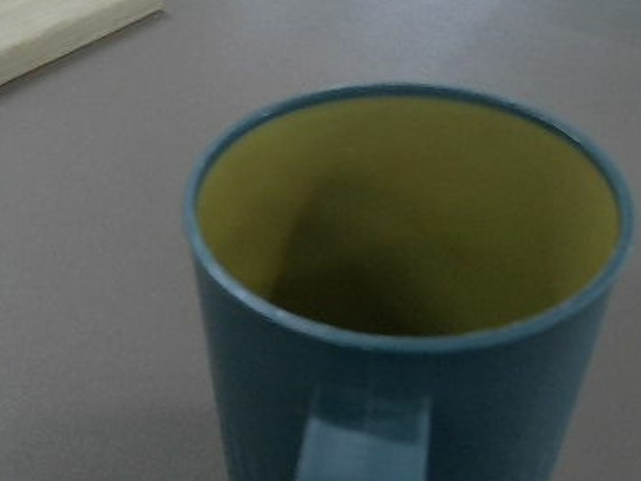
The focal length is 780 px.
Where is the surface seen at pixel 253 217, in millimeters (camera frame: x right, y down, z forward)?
(-15, -5, 174)

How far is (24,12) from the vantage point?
38.3 cm

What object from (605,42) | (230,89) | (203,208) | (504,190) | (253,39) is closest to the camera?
(203,208)

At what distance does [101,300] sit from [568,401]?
157 mm

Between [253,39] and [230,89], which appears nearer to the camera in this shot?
[230,89]

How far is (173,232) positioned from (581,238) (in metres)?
0.165

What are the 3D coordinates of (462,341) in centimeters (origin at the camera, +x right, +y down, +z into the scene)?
(2.2, 1.5, 12.2)

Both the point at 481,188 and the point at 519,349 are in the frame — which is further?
the point at 481,188

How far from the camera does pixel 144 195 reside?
30.3 centimetres

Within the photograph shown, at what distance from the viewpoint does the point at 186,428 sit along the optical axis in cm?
21.8

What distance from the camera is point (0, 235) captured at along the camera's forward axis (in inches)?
10.64

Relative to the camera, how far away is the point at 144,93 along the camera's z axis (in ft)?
1.207

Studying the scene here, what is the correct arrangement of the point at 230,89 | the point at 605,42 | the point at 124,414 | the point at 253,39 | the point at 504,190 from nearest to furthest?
the point at 504,190
the point at 124,414
the point at 230,89
the point at 253,39
the point at 605,42

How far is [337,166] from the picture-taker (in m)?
0.182

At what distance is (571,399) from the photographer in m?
0.152

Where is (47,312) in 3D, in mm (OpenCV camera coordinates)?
(-87, 23, 245)

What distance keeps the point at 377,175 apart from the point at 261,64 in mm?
245

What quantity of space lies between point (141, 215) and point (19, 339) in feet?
0.242

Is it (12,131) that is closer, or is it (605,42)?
(12,131)

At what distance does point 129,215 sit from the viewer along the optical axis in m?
0.291

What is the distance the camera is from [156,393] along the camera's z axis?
0.742 ft

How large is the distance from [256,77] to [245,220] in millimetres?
241
